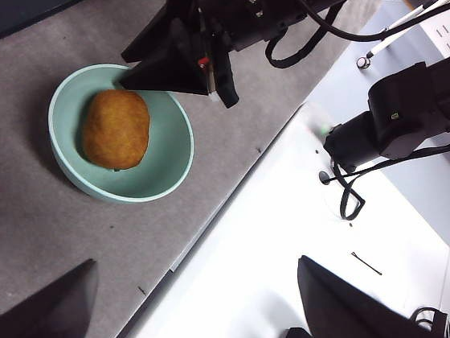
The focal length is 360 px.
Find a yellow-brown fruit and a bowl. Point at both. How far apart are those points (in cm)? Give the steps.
Yellow-brown fruit: pixel (116, 129), depth ~ 29.3 cm
Bowl: pixel (169, 159), depth ~ 33.3 cm
Gap in the image plane ~ 4.5 cm
Depth gap = 33.3 - 29.3 = 4.0 cm
Total distance = sqrt(gap in the image plane**2 + depth gap**2) = sqrt(4.5**2 + 4.0**2) = 6.0 cm
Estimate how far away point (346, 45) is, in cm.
63.1
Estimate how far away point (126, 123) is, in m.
0.298
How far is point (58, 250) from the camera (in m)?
0.289
